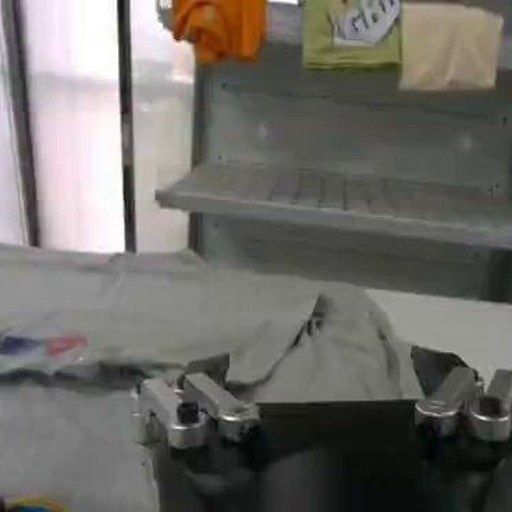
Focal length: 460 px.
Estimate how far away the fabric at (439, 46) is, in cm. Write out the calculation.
Actual span: about 18.5 cm
Edges: (402, 45), (498, 49)
Apparent span = sqrt((498 - 402)^2 + (49 - 45)^2) = 96 px
Distance from the camera = focal length * actual span / apparent span = 460 * 18.5 / 96 = 88.6 cm
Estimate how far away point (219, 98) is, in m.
1.30
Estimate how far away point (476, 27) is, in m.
0.87
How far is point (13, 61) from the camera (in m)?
1.51
